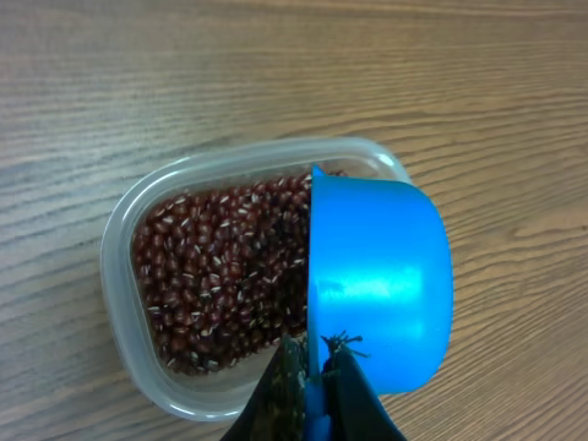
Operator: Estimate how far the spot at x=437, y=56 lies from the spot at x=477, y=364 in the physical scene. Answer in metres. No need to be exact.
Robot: About 0.26 m, straight-line.
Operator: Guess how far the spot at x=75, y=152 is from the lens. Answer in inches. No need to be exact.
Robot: The spot at x=75, y=152 sits about 9 in away.
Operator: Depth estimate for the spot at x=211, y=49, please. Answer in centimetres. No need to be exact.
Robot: Its depth is about 26 cm.
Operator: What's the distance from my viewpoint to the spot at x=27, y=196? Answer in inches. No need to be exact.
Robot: It's about 8 in away.
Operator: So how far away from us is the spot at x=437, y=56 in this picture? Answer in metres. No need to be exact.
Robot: Roughly 0.33 m.
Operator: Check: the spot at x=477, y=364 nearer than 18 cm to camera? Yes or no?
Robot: No
